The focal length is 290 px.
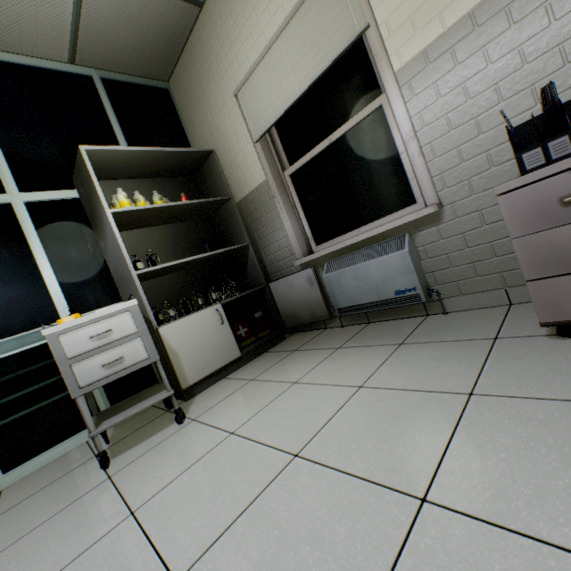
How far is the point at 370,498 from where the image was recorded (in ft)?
2.66

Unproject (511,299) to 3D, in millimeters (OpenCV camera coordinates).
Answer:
(1366, 84, 1725)

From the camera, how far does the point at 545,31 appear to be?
1.34m

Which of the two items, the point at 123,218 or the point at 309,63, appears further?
the point at 123,218

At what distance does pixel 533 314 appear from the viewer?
1.51 metres

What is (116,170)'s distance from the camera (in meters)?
2.62

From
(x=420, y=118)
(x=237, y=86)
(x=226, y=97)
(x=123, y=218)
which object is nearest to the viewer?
(x=420, y=118)

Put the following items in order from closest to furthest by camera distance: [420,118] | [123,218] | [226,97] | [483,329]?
[483,329] < [420,118] < [123,218] < [226,97]

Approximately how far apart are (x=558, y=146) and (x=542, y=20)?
0.68 meters

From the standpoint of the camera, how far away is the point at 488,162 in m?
1.62

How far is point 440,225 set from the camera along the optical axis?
6.20ft

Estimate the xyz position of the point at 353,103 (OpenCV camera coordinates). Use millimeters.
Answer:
(528, -1404, 2207)

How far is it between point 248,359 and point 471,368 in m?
1.91

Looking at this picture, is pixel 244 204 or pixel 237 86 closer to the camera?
pixel 237 86

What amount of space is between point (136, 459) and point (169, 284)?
166 centimetres

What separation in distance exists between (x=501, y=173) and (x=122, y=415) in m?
2.61

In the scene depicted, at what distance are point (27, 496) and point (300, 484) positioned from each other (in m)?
1.82

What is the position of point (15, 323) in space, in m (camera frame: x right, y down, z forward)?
(-2.05, 0.29, 2.16)

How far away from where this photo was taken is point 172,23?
9.00 ft

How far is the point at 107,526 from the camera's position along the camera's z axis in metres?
1.13

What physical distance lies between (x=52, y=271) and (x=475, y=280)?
125 inches

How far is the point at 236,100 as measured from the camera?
8.87 feet

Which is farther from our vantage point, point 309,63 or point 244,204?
point 244,204
